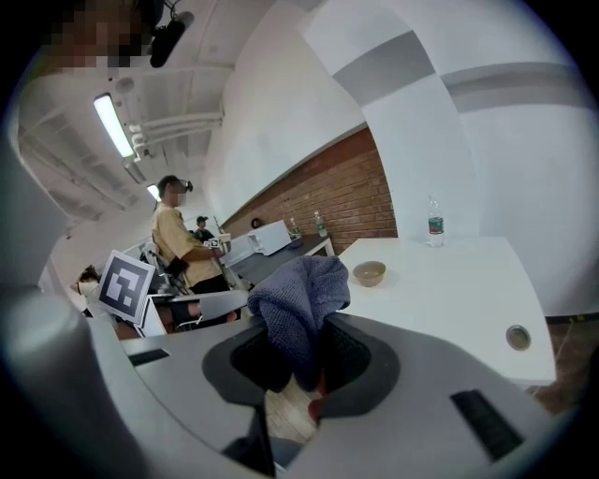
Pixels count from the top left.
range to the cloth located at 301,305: 84 millimeters
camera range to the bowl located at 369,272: 480 millimeters
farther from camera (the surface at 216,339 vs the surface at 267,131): The surface at 267,131
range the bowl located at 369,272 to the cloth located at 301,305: 471 millimeters
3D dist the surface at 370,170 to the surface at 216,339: 1030 millimeters
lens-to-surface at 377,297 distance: 384 millimeters
